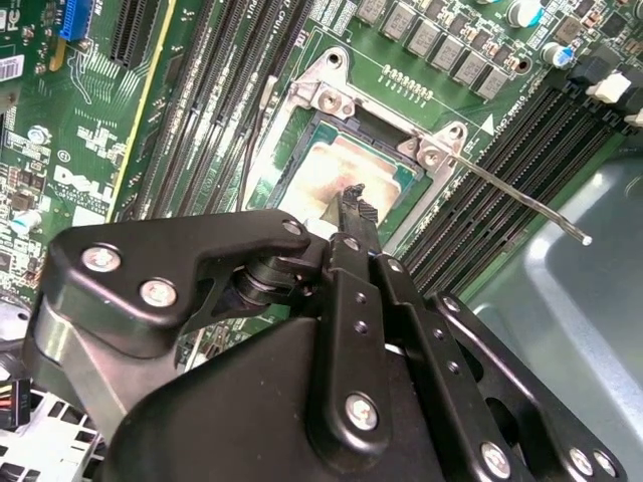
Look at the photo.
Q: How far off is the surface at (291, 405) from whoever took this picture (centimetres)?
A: 6.7 cm
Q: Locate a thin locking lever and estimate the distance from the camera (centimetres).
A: (522, 201), 17.0 cm
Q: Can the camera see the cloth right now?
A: no
